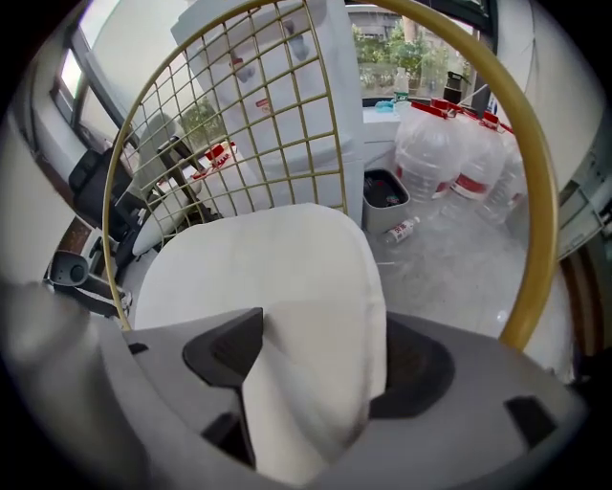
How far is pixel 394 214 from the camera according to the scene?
533mm

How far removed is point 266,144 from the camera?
279 mm

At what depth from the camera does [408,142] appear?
15.36 inches

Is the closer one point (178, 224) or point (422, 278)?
point (178, 224)

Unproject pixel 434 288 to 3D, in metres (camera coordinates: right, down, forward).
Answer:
(0.556, 0.215, 0.517)

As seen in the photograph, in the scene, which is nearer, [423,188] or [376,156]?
[423,188]

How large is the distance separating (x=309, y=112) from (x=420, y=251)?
71.4cm

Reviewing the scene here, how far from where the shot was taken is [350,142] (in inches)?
11.29

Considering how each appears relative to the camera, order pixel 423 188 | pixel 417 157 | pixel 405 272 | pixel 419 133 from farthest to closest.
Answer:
pixel 405 272
pixel 423 188
pixel 417 157
pixel 419 133

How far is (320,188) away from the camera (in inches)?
16.03

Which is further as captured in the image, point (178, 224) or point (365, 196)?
point (365, 196)

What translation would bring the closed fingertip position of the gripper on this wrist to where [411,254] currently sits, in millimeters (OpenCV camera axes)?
(481, 9, 497)

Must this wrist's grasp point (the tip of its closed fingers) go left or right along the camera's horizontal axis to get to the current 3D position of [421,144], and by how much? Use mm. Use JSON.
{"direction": "right", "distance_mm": 371}

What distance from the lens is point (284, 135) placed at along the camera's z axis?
26.6cm

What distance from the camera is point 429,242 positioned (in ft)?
1.975

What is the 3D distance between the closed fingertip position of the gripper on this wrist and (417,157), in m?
0.596

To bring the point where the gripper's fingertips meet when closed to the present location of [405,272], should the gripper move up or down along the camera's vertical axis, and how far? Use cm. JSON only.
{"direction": "down", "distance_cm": 8.9}

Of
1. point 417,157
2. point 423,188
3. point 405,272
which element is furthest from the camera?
point 405,272

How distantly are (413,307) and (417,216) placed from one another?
16.69 inches

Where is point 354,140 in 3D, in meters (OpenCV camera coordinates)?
(0.097, -0.233, 0.285)

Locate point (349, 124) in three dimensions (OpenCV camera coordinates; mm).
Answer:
(80, -249, 253)

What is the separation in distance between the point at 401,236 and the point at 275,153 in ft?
1.988

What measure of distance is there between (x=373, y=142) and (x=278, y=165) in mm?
516

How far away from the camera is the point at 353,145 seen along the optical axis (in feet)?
0.978

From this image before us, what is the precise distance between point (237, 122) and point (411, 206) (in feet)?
2.335

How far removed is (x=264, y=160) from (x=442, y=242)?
0.852m

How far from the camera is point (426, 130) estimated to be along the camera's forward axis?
0.310m
